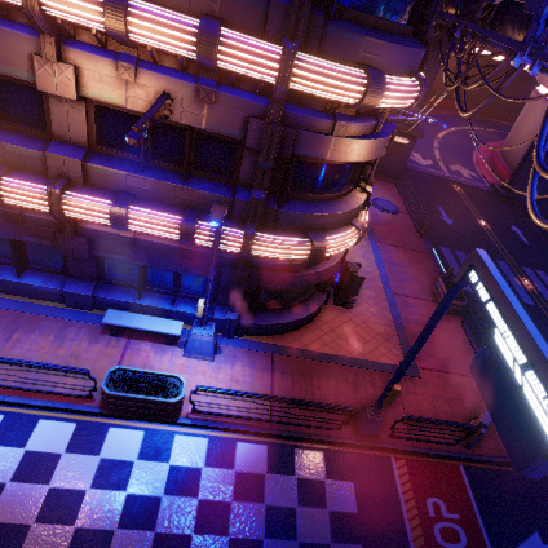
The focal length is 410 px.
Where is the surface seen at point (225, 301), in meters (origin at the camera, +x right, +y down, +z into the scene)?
(-1.72, 1.10, 15.34)

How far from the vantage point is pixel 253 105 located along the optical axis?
11112 mm

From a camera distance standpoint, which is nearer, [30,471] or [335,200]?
[30,471]

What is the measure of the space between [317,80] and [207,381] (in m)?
9.28

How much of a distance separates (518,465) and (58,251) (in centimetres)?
1355

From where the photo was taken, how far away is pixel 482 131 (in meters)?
61.1

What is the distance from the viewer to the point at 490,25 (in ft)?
48.0

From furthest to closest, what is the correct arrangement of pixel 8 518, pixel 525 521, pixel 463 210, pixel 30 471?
pixel 463 210, pixel 525 521, pixel 30 471, pixel 8 518

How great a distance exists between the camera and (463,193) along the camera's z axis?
3650 cm

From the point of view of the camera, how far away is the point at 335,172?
44.2 ft

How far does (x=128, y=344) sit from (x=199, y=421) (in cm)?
384

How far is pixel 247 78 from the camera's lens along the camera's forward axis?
1078 centimetres

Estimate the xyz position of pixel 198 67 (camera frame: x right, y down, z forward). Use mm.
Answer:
(-1752, -4858, 10849)

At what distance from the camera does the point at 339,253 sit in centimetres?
1628

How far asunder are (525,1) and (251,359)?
13.3 m

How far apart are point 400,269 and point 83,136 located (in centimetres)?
1637

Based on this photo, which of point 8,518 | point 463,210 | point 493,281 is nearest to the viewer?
point 493,281

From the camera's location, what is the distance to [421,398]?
15047mm

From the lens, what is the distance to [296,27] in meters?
9.93

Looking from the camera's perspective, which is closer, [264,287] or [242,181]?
[242,181]

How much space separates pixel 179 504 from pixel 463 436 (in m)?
10.1

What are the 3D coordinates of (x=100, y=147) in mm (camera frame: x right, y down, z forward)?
(-4747, -3379, 12425)

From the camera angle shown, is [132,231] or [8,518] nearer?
[8,518]
